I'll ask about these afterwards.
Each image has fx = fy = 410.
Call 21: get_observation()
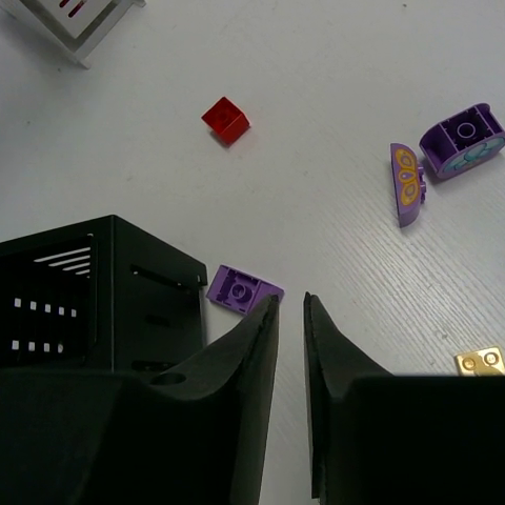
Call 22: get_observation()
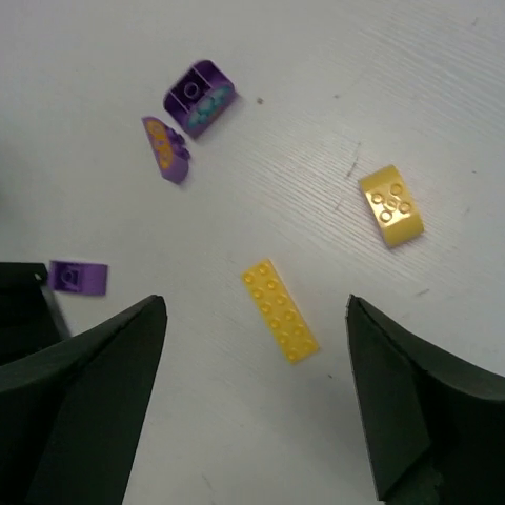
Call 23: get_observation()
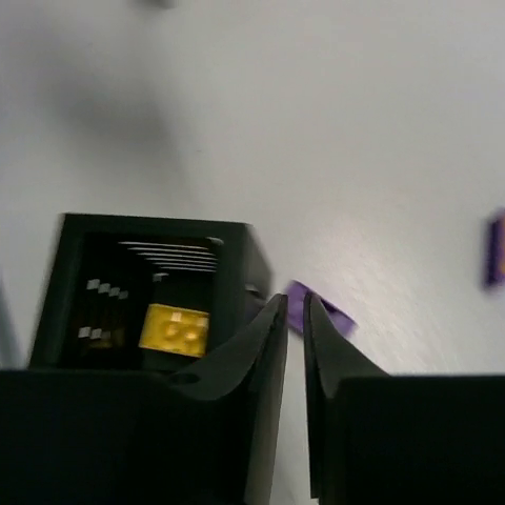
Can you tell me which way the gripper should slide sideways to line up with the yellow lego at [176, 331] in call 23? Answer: Left
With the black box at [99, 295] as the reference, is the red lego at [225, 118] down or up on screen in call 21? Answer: Up
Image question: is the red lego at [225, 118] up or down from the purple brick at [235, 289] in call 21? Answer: Up
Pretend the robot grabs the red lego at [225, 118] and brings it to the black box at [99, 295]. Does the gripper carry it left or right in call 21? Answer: Left
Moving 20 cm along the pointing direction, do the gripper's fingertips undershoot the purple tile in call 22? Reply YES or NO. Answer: YES
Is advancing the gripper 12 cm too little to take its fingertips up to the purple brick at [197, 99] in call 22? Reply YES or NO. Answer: YES
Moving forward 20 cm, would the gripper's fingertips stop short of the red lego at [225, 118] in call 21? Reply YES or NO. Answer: YES
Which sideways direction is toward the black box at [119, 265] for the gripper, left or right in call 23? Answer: Left
